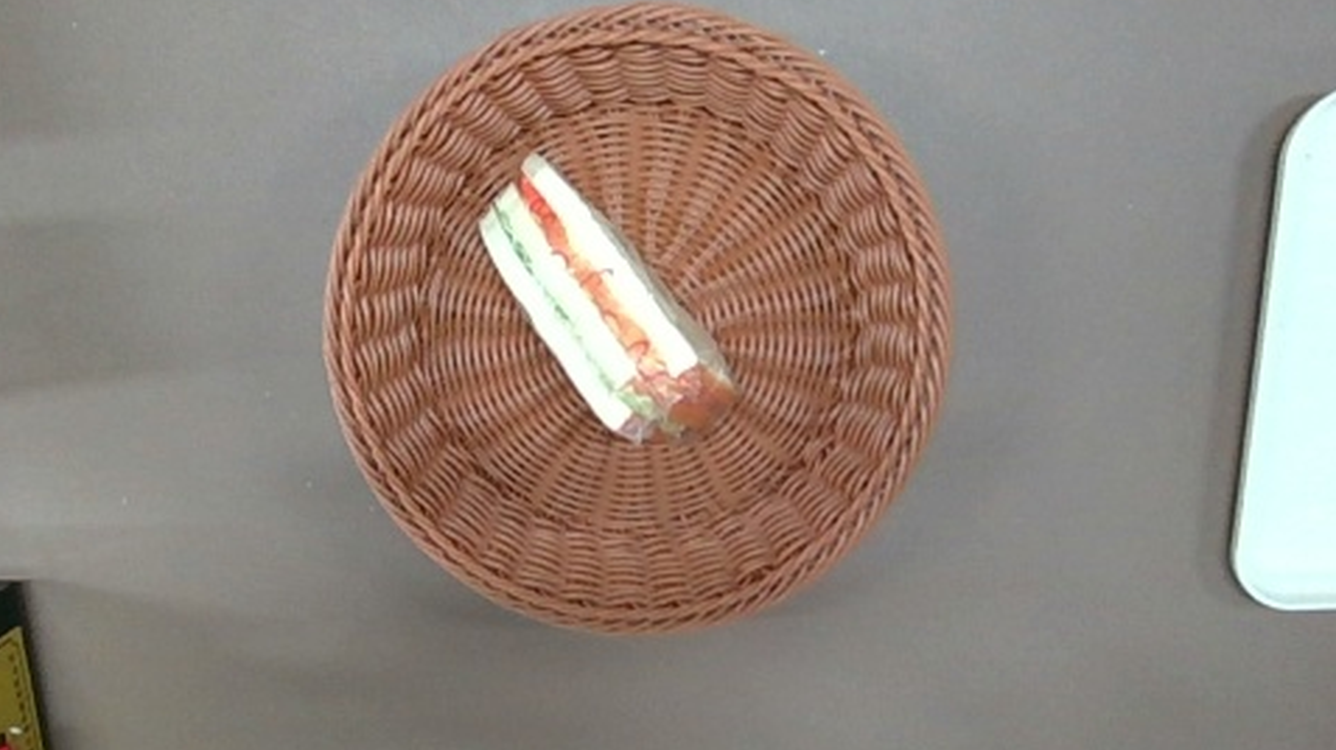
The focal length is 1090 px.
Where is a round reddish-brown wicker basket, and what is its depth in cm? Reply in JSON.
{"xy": [816, 493], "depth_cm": 54.9}
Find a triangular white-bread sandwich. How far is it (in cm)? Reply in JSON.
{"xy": [603, 303], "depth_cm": 46.2}
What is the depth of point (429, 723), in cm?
62.6
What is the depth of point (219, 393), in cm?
58.0
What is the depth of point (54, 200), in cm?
55.6
